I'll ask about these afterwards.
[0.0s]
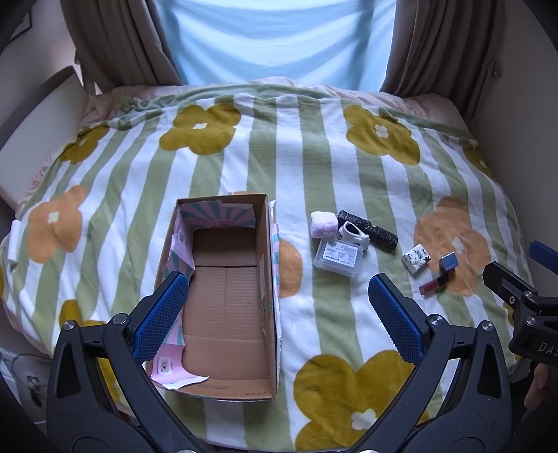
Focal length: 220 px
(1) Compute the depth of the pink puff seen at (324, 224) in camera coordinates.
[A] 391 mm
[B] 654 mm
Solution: A
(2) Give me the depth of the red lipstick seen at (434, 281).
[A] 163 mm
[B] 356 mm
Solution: B
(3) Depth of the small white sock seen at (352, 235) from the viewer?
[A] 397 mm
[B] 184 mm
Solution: A
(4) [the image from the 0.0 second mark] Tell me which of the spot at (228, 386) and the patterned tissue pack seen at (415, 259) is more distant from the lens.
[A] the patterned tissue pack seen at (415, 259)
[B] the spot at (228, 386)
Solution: A
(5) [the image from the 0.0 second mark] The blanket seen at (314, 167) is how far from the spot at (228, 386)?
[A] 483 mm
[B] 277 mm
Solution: A
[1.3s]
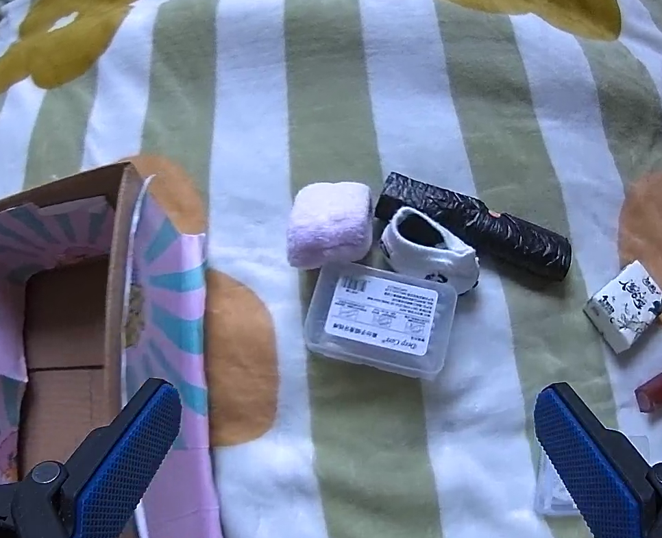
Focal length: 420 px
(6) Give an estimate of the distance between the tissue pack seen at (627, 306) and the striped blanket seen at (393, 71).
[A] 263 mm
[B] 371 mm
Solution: A
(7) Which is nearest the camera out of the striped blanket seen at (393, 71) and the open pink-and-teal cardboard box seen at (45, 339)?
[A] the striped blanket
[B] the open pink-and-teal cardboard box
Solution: B
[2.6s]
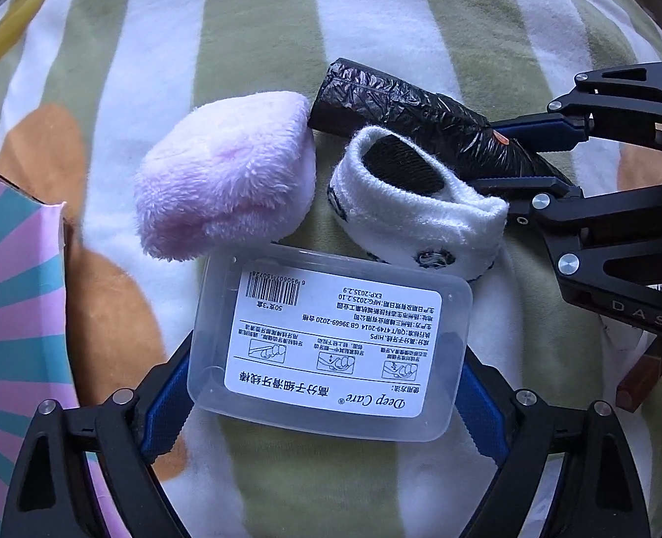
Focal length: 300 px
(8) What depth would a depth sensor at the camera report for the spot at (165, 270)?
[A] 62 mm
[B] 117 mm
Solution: B
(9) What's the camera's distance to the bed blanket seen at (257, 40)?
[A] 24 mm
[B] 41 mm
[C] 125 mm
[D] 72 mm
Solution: C
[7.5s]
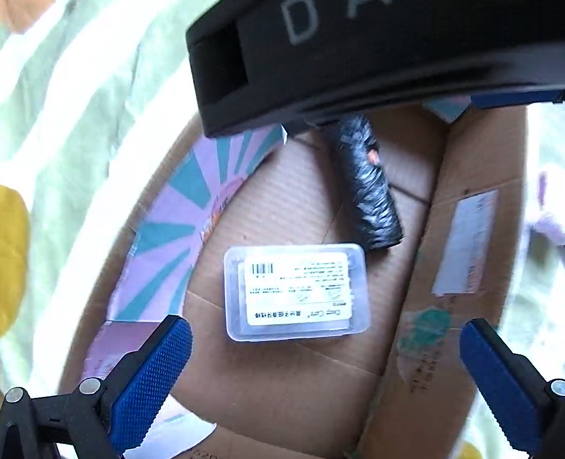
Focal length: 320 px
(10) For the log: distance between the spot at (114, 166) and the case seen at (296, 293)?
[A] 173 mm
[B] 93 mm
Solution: A
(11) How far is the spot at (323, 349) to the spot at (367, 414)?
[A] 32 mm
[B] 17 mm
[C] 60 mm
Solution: C
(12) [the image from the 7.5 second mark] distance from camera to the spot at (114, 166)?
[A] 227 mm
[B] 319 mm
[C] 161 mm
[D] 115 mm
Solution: A
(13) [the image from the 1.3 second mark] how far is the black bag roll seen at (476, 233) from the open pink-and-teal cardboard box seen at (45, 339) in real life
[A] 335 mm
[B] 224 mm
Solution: A
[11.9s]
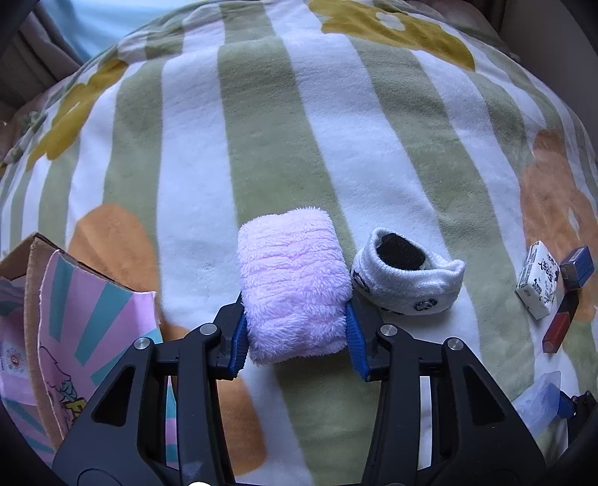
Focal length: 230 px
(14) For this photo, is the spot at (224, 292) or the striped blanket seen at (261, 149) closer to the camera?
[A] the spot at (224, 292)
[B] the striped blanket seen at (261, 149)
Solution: A
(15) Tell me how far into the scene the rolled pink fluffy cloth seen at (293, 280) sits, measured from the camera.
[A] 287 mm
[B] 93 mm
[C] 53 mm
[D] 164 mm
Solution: B
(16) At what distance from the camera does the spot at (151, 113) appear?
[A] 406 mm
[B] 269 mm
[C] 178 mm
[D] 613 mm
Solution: C
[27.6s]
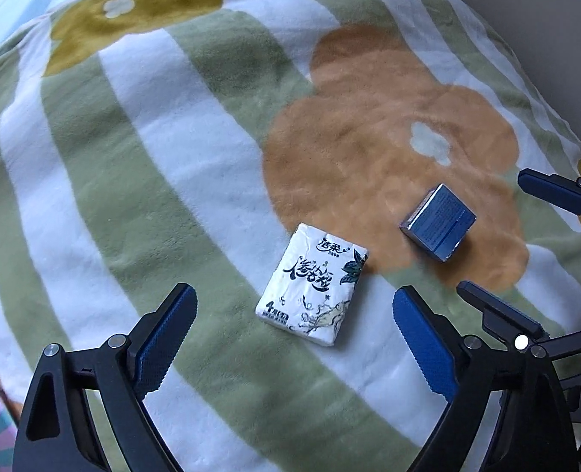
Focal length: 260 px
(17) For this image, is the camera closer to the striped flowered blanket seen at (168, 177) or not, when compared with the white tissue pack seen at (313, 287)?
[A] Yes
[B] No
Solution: B
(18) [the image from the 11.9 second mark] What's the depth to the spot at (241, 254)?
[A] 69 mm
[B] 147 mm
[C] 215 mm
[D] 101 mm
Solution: D
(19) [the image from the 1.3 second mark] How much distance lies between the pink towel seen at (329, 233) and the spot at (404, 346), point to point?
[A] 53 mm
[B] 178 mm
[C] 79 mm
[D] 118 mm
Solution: C
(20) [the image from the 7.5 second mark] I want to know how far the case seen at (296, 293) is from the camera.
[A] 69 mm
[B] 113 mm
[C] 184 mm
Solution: C
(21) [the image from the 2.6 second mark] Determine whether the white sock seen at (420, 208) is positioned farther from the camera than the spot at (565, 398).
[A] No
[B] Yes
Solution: A
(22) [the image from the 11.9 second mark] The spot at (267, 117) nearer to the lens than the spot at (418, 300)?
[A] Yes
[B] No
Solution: B
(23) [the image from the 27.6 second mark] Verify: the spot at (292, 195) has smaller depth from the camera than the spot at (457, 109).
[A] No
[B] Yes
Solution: B
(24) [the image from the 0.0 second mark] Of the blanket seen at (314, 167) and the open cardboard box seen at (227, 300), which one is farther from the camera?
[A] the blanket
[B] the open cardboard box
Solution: A
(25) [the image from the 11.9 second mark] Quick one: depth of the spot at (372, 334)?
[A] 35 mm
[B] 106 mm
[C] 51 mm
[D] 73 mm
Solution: D
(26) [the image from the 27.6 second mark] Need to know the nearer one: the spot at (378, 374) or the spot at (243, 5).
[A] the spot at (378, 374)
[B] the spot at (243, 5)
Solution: A
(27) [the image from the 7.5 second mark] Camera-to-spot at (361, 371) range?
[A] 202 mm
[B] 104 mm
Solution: A
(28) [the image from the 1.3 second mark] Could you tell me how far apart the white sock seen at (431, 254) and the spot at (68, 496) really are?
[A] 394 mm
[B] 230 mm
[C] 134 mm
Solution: B
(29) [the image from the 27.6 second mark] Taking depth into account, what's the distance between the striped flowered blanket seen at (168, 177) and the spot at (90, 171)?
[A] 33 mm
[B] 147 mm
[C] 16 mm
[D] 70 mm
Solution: D
